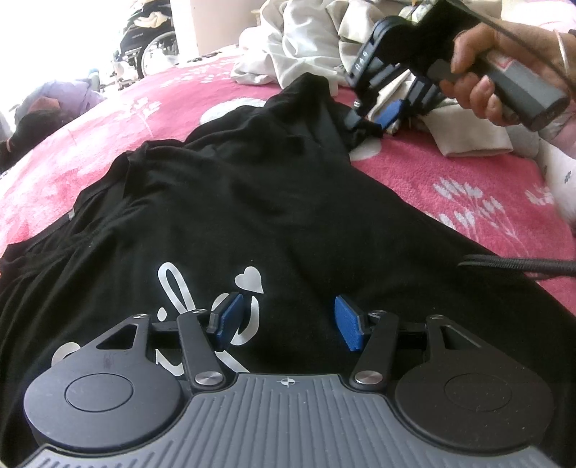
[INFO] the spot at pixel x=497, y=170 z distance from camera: 0.24 m
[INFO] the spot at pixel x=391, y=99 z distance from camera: 0.29 m
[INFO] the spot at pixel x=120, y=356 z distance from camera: 0.06 m
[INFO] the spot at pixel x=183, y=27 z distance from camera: 1.19 m
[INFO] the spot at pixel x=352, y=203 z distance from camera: 0.20 m
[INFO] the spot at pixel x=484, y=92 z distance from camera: 0.14 m
